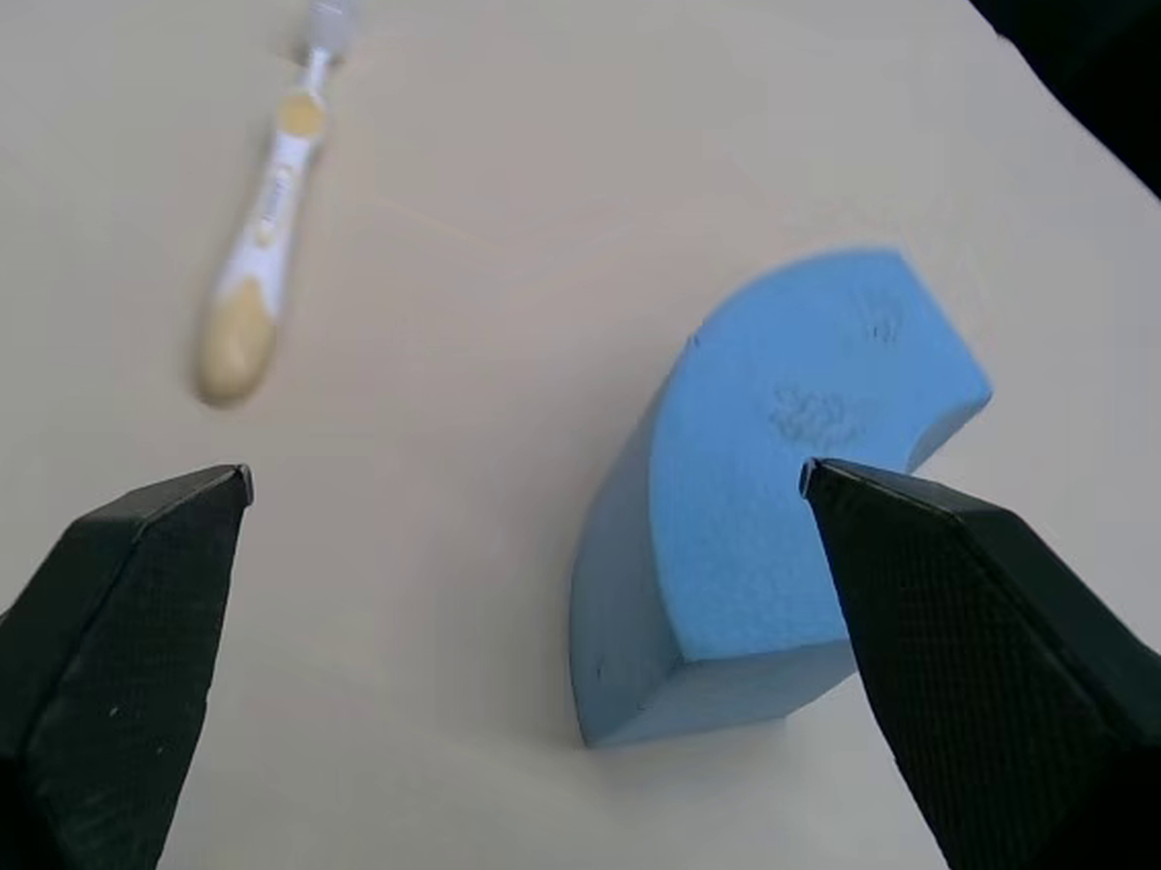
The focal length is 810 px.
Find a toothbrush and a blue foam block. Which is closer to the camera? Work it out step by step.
Toothbrush: pixel (244, 316), depth: about 20.9 cm
Blue foam block: pixel (707, 627), depth: about 12.2 cm
Depths: 12.2 < 20.9
Answer: blue foam block
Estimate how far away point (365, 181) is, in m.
0.26
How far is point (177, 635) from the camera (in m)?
0.08
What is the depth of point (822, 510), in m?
0.10
